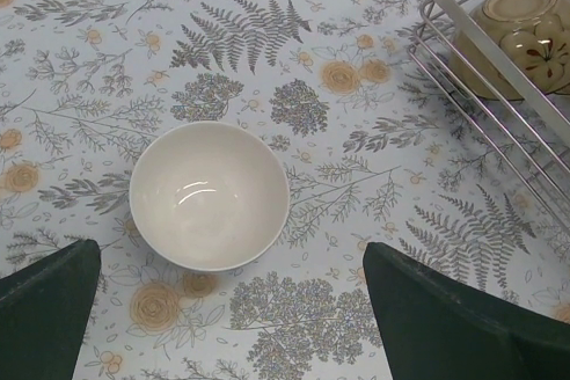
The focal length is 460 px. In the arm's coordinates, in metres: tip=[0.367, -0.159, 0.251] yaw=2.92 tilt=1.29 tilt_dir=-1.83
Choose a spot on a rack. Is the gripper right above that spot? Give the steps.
Rack: at (562, 136)
Where the gripper would land: (194, 335)
Offset right in the picture ≈ 0.266 m
Offset up in the picture ≈ 0.138 m
Picture right, in the arm's axes = (cos(yaw), sin(yaw)) = (cos(2.92), sin(2.92)) = (-0.976, 0.220)
Picture up, in the arm's axes = (-sin(yaw), cos(yaw)) = (-0.220, -0.976)
Move = offset right × picture right + offset up × picture up = 0.266 × (-0.976, 0.220) + 0.138 × (-0.220, -0.976) = (-0.290, -0.076) m
Target = tip + move = (0.367, -0.159) + (-0.290, -0.076) = (0.077, -0.235) m
Length of the move = √((-0.290)² + (-0.076)²) = 0.300 m
Lined up (within 0.02 m)? 0.300 ≥ 0.02, so no
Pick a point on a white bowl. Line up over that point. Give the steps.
White bowl: at (210, 198)
Where the gripper would land: (194, 335)
Offset right in the picture ≈ 0.009 m
Offset up in the picture ≈ 0.114 m
Picture right, in the arm's axes = (cos(yaw), sin(yaw)) = (cos(2.92), sin(2.92)) = (-0.976, 0.220)
Picture up, in the arm's axes = (-sin(yaw), cos(yaw)) = (-0.220, -0.976)
Move = offset right × picture right + offset up × picture up = 0.009 × (-0.976, 0.220) + 0.114 × (-0.220, -0.976) = (-0.034, -0.109) m
Target = tip + move = (0.367, -0.159) + (-0.034, -0.109) = (0.333, -0.268) m
Length of the move = √((-0.034)² + (-0.109)²) = 0.114 m
Lined up before moving (within 0.02 m)? 0.114 ≥ 0.02, so no
